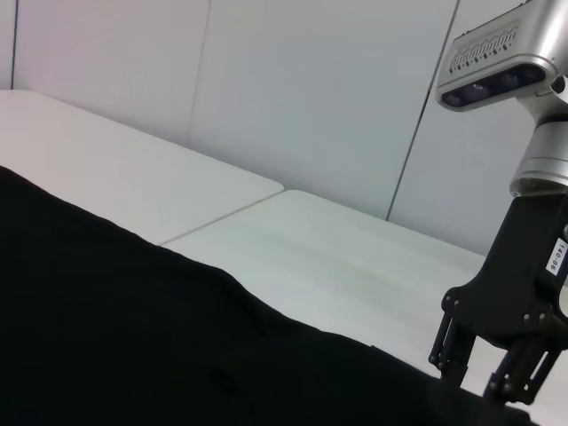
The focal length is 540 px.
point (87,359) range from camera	38.1 centimetres
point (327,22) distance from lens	81.8 centimetres
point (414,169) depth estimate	82.5 centimetres
